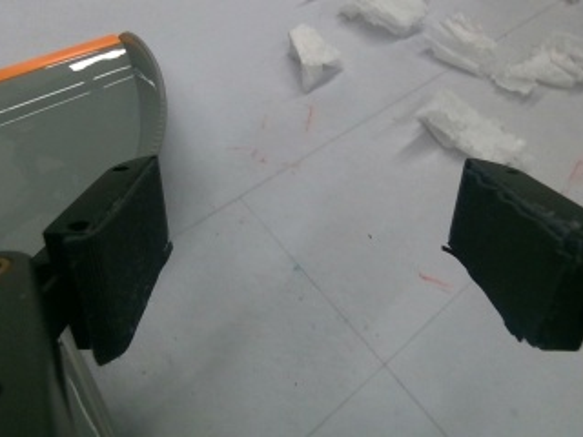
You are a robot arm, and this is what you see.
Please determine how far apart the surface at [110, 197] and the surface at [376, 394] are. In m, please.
0.113
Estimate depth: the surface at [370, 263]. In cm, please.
16.8
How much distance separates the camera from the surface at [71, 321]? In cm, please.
7.6
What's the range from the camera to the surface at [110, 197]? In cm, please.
8.3
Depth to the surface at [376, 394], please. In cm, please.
14.2
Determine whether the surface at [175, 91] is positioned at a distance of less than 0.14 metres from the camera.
no
